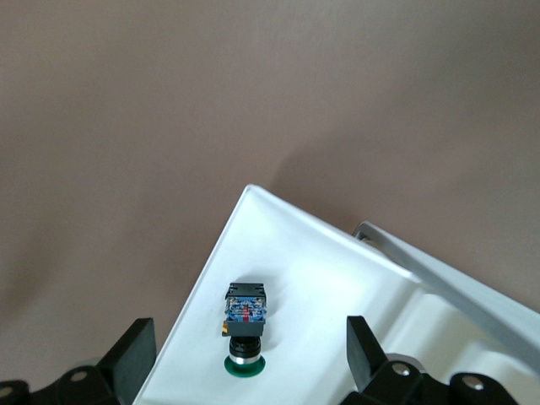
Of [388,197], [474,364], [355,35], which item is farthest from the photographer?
[388,197]

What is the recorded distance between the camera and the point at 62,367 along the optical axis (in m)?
0.41

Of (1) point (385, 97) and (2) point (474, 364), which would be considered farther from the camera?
(1) point (385, 97)

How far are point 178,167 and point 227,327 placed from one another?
0.590 feet

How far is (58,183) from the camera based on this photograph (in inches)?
14.18

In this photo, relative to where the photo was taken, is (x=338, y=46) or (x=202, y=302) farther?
(x=338, y=46)

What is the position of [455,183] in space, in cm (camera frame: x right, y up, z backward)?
(21.6, 2.4, -38.3)

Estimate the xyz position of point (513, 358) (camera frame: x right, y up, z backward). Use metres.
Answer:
(0.157, -0.101, -0.211)

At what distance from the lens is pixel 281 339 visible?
1.079 feet

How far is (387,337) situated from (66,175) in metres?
0.38

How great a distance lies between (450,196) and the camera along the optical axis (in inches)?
15.21

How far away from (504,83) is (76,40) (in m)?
0.46

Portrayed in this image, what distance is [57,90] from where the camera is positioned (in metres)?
0.34

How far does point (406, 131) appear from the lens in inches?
14.47

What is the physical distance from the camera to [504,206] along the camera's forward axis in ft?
1.29

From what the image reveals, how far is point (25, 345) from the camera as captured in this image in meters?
0.40

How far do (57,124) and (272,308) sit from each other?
11.77 inches
